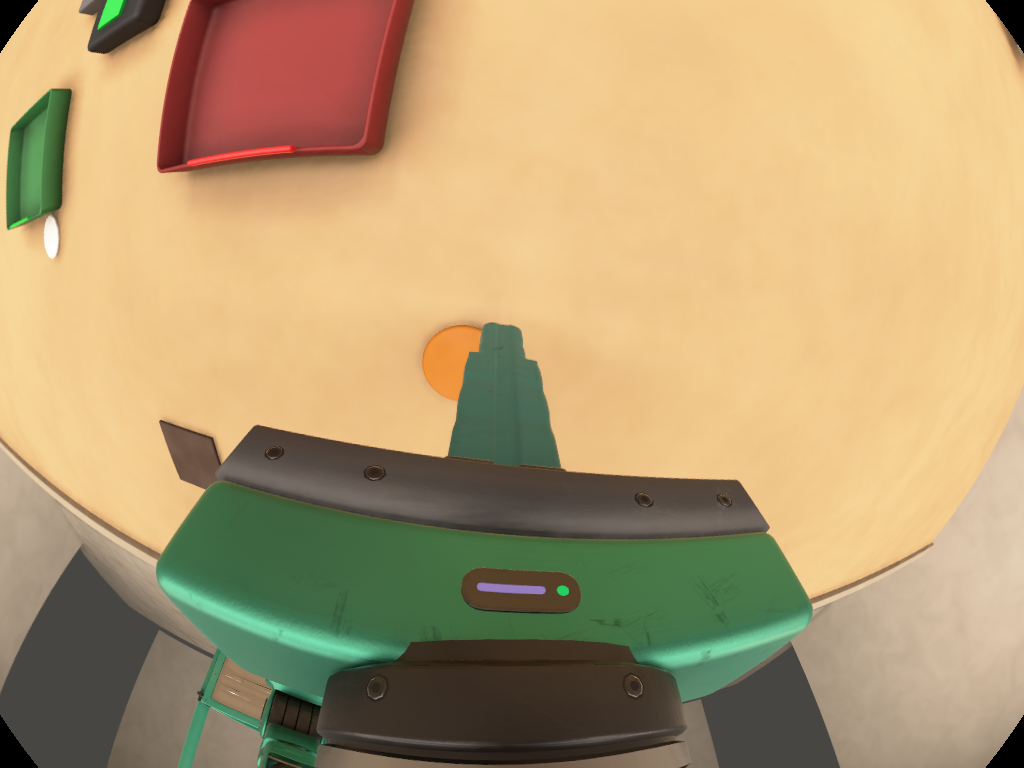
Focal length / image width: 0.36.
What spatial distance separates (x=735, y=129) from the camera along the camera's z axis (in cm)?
18.1

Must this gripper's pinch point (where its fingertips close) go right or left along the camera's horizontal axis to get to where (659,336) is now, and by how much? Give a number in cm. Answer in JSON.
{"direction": "right", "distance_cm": 11.6}

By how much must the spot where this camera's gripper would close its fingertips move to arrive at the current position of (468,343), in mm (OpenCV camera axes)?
(-23, -5, 42)

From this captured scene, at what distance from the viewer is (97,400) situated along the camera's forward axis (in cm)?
26.4

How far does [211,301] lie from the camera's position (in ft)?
0.74

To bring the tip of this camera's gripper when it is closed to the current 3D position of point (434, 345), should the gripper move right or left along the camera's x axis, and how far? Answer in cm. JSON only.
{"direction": "left", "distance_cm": 4.6}

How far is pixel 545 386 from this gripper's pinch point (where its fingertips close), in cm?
7.7

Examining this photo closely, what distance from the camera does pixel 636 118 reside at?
183mm

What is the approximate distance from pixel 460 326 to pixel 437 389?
0.05m

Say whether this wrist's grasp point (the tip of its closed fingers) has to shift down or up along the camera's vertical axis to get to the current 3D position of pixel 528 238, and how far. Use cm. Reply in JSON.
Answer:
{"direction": "up", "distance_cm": 7.0}

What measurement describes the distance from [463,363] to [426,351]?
0.090 ft

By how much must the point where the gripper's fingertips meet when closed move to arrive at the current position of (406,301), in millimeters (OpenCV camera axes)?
(-65, -33, 32)

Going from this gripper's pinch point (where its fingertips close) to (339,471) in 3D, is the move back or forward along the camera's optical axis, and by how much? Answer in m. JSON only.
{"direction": "back", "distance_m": 0.139}

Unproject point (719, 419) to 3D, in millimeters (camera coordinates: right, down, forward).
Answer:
(187, 32, 294)

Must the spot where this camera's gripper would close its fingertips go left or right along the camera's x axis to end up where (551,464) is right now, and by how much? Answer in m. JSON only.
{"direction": "right", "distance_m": 0.018}

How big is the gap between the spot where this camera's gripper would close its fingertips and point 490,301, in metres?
0.05

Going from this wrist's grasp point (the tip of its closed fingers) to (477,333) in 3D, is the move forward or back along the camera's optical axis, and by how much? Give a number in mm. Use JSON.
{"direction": "forward", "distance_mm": 39}

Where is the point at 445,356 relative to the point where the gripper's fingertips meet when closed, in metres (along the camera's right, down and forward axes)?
(-0.039, 0.004, 0.046)

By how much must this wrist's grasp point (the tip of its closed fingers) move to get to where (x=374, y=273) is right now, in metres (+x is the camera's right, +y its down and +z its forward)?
(-0.086, -0.052, 0.021)

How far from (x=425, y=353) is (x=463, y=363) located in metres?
0.03
